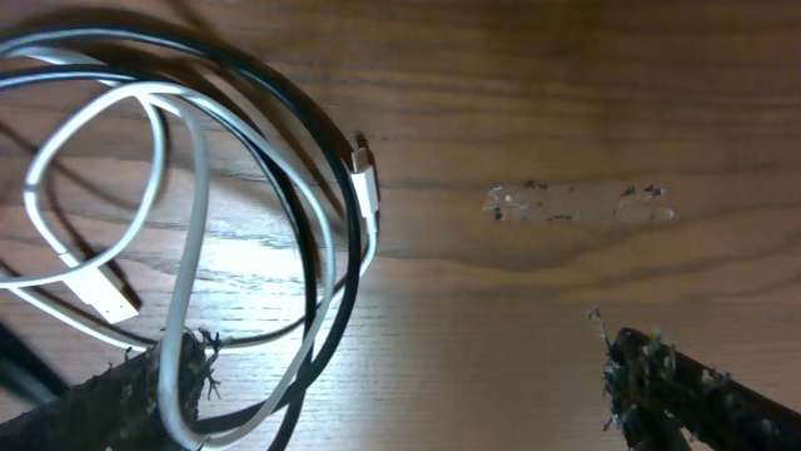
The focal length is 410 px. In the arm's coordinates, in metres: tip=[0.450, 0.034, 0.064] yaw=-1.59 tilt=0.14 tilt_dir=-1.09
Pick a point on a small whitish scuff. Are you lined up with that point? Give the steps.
Small whitish scuff: pixel (530, 201)
Going straight down, the gripper lands at: (375, 249)
Error right in the picture ~ 0.061 m
Error up in the picture ~ 0.018 m
Picture right, in the arm's axes = (cos(yaw), sin(yaw)) = (cos(-1.59), sin(-1.59)) = (-0.019, -1.000)
Picture up, in the arm's axes = (-sin(yaw), cos(yaw)) = (1.000, -0.019)
Move = error right * picture right + error up * picture up = 0.061 * (-0.019, -1.000) + 0.018 * (1.000, -0.019) = (0.017, -0.061) m
New position = tip + move = (0.450, 0.034) + (0.017, -0.061) = (0.467, -0.027) m
Distance to move = sqrt(0.017**2 + (-0.061)**2) = 0.063 m
Lined up (within 0.02 m)? 0.063 >= 0.02, so no
